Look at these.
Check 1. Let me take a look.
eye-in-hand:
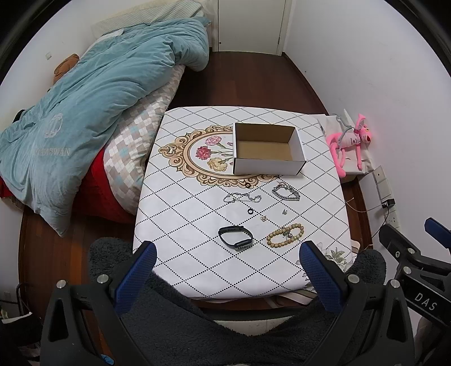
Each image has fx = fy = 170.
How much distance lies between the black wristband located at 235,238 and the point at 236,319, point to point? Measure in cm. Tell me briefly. My estimate is 20.1 cm.
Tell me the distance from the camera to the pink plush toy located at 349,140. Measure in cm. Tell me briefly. I'd estimate 76.0 cm.
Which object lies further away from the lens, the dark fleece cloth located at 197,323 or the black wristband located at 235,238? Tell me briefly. The black wristband.
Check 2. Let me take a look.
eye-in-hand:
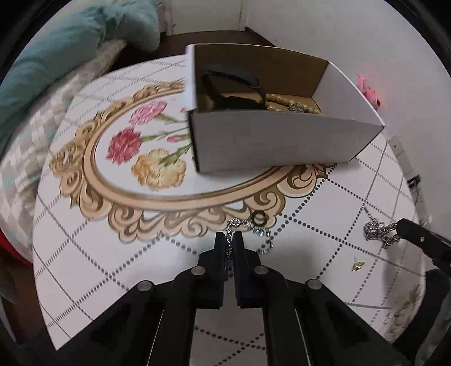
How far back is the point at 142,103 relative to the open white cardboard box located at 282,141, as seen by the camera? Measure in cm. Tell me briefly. Close to 6.2 cm.
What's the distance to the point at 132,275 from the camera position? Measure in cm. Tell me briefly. It's roughly 11.1 cm from the lens.
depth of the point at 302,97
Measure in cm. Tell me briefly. Somewhere near 20.6 cm.
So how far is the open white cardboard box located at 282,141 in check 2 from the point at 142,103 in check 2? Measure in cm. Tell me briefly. 17.9 cm
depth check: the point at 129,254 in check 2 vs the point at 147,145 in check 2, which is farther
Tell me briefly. The point at 147,145 in check 2 is further away.
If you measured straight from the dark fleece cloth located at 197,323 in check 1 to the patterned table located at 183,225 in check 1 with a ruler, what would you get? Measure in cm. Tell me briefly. I get 22.2 cm.
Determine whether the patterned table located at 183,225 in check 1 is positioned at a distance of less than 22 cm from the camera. nope
